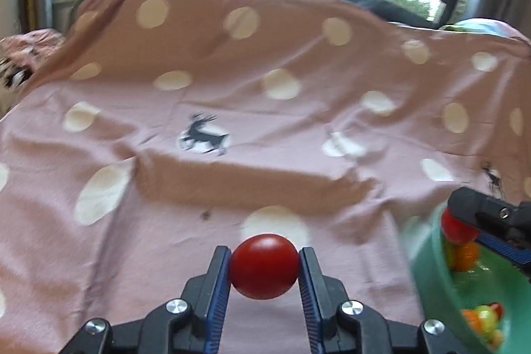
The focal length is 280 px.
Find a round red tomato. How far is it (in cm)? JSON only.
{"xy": [264, 266], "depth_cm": 11.1}
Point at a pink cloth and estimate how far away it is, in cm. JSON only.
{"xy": [222, 180], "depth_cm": 29.1}
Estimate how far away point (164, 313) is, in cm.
7.4
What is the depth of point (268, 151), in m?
0.366
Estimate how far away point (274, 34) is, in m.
0.489
